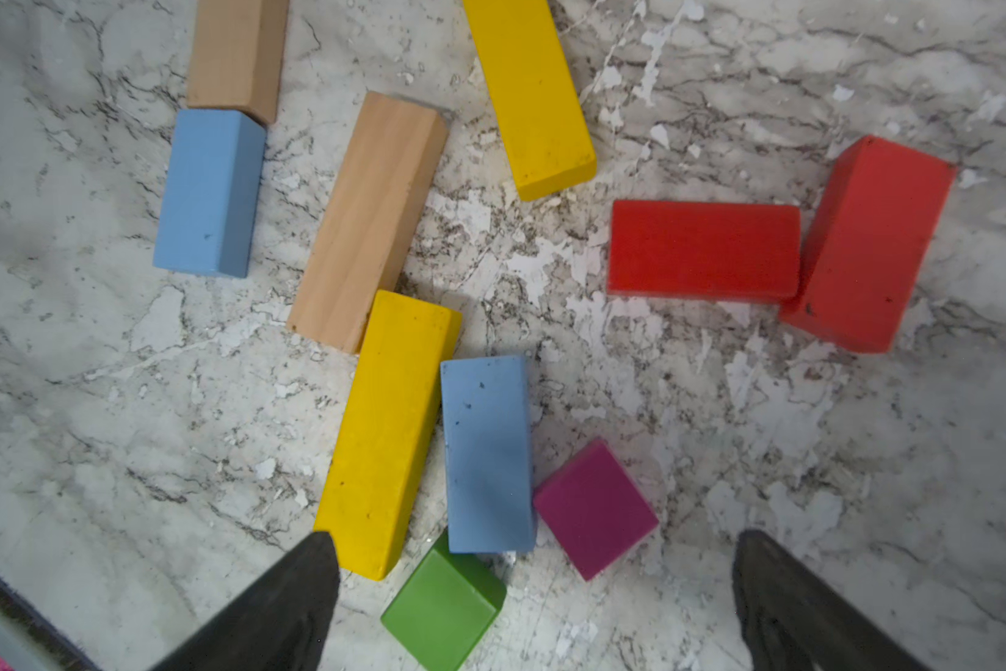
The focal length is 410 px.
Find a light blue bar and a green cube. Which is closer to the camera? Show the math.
Light blue bar: pixel (208, 191), depth: about 16.0 cm
Green cube: pixel (443, 612), depth: about 13.6 cm
Compare the depths: 13.6 < 16.0
Answer: green cube
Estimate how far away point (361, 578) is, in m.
0.156
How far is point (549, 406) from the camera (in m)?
0.153
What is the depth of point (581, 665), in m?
0.144
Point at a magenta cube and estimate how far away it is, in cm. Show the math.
Location: (596, 505)
Endpoints: (555, 536), (632, 480)
Size in the image = sqrt((632 - 555)^2 + (536 - 480)^2) = 95 px
Real size: about 3.1 cm
Distance = focal length * real size / size in the image = 410 * 3.1 / 95 = 13.4 cm
